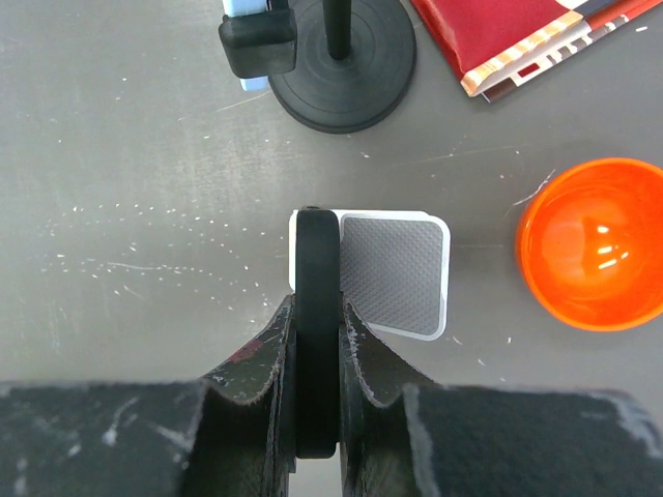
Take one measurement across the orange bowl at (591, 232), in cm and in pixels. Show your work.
Actual span ≈ 10.8 cm
Opposite edges: (589, 163), (589, 329)
Span in the image = 329 − 163 = 166 px
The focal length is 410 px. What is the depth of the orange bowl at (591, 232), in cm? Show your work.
Distance = focal length × actual span ÷ span in the image = 410 × 10.8 ÷ 166 = 26.7 cm
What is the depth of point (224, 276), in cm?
33.0
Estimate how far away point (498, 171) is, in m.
0.311
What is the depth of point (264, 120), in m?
0.314
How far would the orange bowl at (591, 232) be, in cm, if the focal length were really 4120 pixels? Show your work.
Distance = focal length × actual span ÷ span in the image = 4120 × 10.8 ÷ 166 = 268.0 cm
